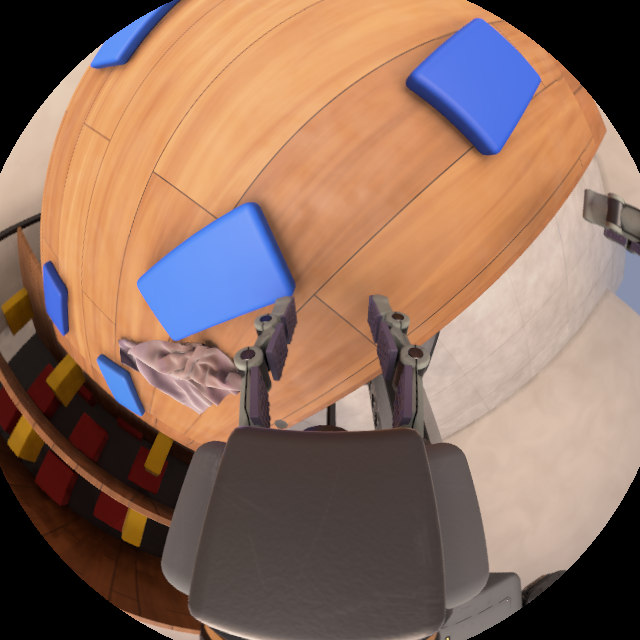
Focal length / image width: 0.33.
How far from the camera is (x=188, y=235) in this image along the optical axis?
0.171m

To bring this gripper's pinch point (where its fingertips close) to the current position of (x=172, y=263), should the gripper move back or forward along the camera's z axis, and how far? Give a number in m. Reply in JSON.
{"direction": "forward", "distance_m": 0.020}

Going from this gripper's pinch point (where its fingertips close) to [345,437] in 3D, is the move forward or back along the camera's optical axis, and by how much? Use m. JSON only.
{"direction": "back", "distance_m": 0.112}

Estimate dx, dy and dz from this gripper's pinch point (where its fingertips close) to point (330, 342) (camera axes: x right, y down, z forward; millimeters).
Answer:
(4, 24, 95)

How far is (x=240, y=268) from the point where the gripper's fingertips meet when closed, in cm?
8.9

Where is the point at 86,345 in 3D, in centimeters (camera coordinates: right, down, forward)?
(-55.6, 6.1, 28.0)

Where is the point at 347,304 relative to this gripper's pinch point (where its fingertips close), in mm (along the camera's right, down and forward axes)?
(19, -16, 69)

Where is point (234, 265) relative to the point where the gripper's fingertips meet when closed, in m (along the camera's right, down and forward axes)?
(-0.079, -0.046, 0.022)

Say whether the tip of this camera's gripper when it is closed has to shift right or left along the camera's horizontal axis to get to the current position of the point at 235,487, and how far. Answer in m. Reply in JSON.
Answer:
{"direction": "left", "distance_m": 0.019}

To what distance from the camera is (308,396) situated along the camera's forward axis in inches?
11.44

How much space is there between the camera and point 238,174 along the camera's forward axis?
0.142m

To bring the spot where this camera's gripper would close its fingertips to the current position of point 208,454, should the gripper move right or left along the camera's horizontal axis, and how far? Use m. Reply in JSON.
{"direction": "left", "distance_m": 0.037}

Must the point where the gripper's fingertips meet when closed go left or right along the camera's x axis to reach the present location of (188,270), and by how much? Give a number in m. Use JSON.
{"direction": "left", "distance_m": 0.128}

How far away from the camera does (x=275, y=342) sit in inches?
4.18

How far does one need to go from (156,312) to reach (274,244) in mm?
159

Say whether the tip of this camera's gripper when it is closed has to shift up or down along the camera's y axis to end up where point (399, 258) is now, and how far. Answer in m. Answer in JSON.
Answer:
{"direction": "up", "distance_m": 0.058}

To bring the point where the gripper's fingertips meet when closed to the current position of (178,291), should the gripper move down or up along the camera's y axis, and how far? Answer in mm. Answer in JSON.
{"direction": "up", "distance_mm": 29}

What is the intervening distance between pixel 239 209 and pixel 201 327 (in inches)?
4.99

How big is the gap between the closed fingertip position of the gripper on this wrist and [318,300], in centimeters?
7.1

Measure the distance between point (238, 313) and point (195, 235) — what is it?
0.082 m
